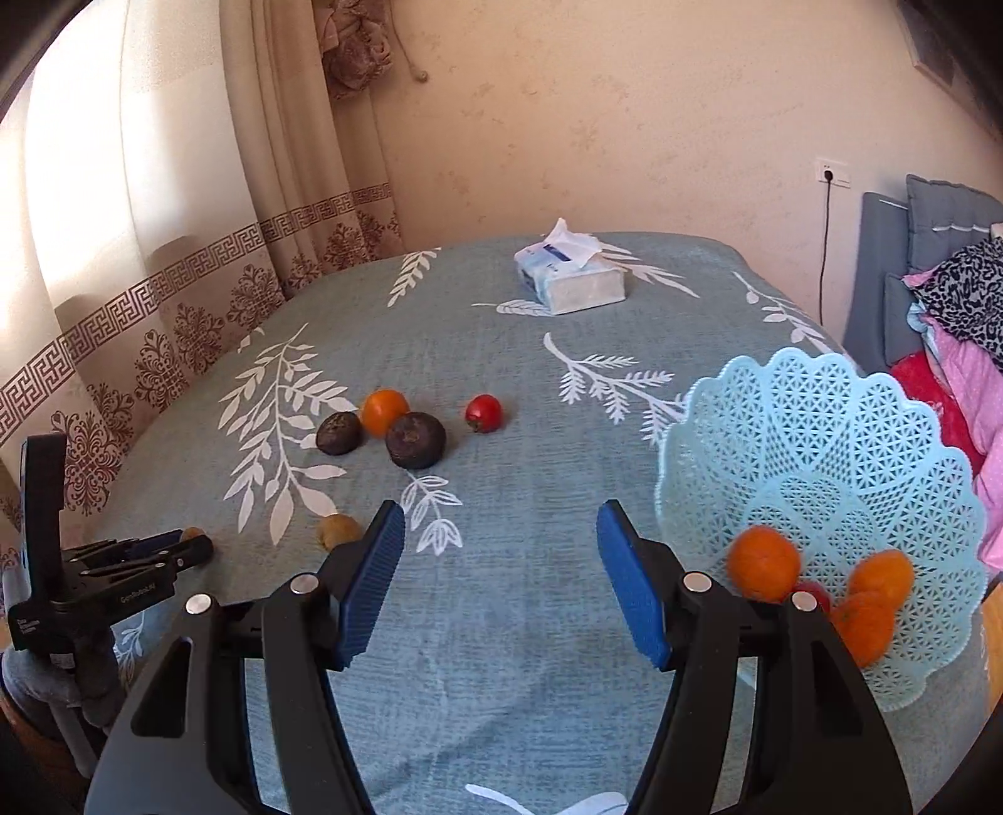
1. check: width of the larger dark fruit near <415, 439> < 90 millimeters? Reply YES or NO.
YES.
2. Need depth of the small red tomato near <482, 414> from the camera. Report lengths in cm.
The depth is 27.1 centimeters.
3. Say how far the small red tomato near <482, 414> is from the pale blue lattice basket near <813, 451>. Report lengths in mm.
Around 233 millimeters, point to point.
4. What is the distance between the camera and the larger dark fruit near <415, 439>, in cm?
Its depth is about 25.6 centimeters.
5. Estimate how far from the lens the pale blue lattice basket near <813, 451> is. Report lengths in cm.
The camera is 18.7 centimeters from the pale blue lattice basket near <813, 451>.
